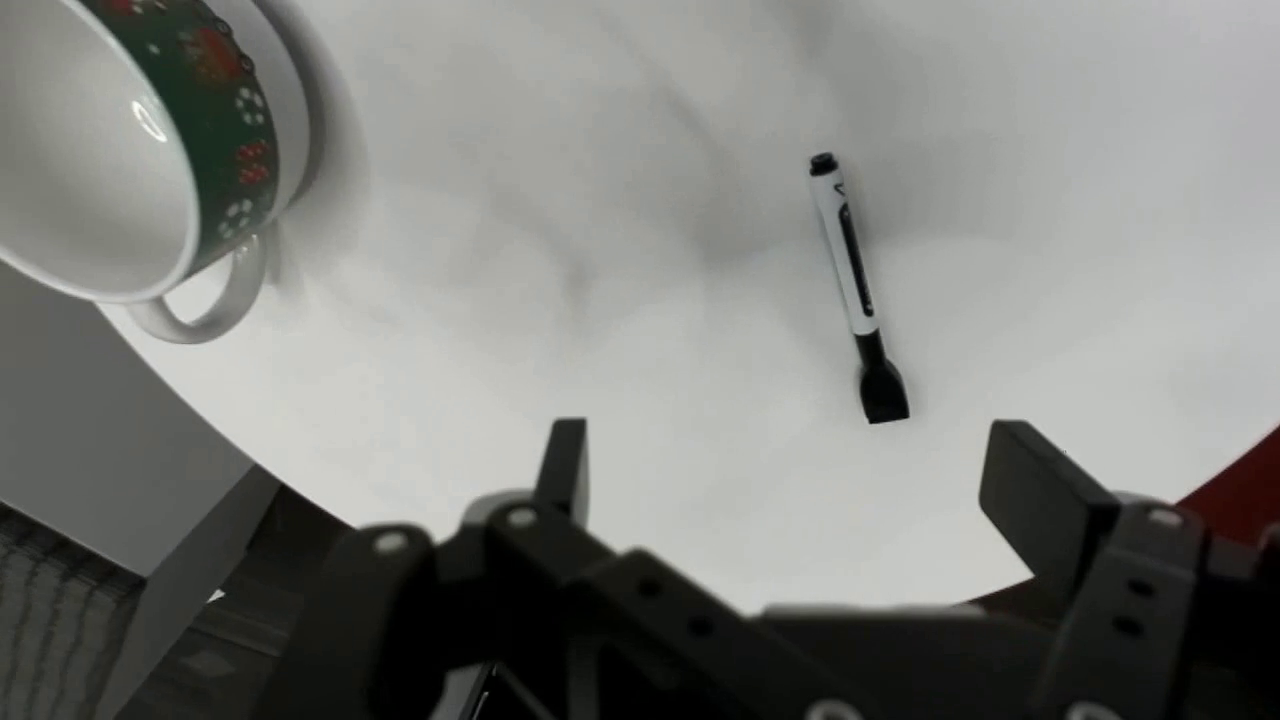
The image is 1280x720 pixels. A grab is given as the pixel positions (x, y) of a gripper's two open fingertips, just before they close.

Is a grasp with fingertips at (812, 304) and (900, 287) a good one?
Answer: Yes

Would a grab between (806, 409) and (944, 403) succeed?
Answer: No

